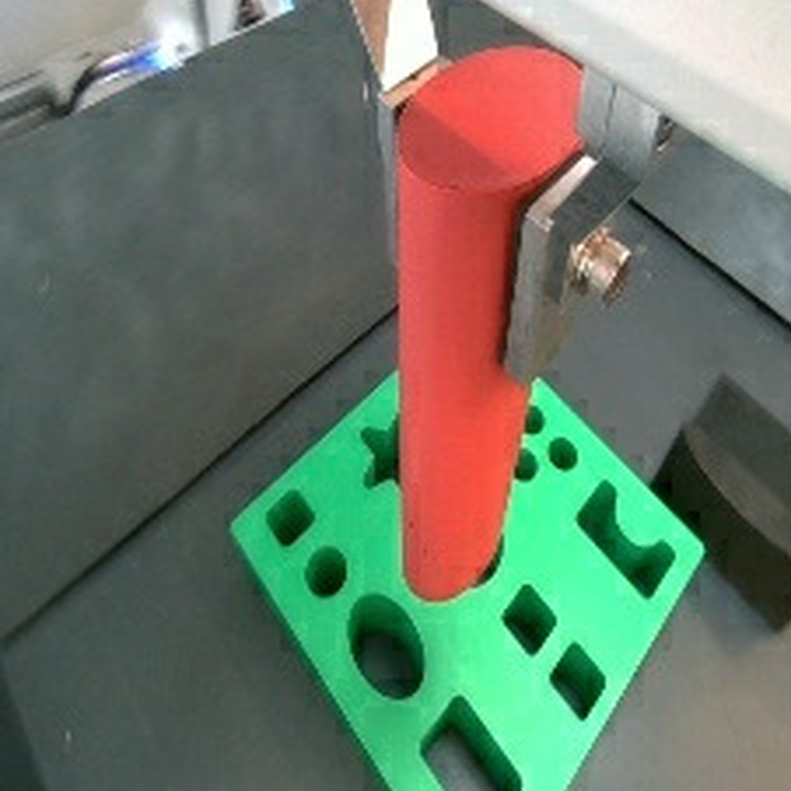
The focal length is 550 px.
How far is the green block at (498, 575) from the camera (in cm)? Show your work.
True size ≈ 23.0 cm
Edge pixels: (344, 716), (621, 464)
Size in pixels = sqrt((621 - 344)^2 + (716 - 464)^2) = 374 px
Depth = focal length * true size / size in pixels = 550 * 23.0 / 374 = 33.8 cm
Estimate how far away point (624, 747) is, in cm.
36.1
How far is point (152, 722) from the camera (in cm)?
35.3
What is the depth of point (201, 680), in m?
0.37
